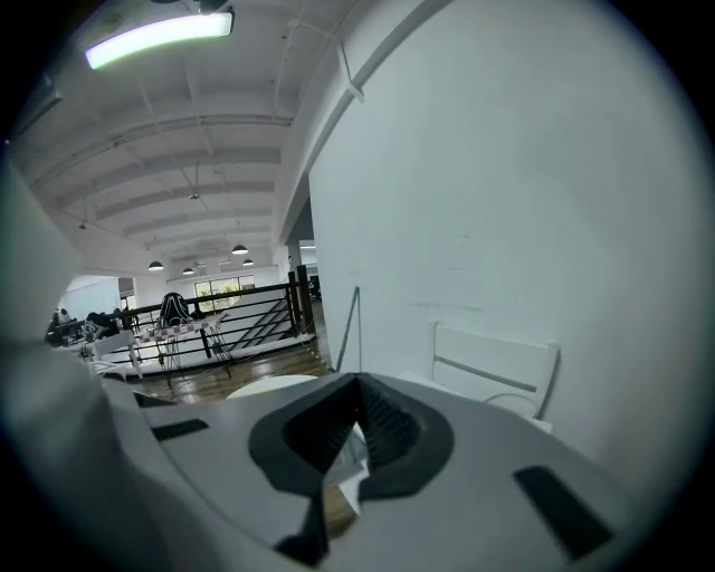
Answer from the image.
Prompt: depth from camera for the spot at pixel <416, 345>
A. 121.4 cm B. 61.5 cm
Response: B. 61.5 cm

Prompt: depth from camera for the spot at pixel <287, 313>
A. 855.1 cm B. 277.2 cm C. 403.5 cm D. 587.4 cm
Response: B. 277.2 cm

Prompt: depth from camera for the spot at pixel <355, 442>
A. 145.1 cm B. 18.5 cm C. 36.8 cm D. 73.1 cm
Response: C. 36.8 cm

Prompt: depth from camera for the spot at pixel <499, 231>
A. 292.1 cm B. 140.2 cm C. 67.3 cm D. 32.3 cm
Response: D. 32.3 cm

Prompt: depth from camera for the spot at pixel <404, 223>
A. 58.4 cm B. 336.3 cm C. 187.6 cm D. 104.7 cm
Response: A. 58.4 cm

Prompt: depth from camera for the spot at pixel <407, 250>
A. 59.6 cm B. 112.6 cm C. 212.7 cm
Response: A. 59.6 cm

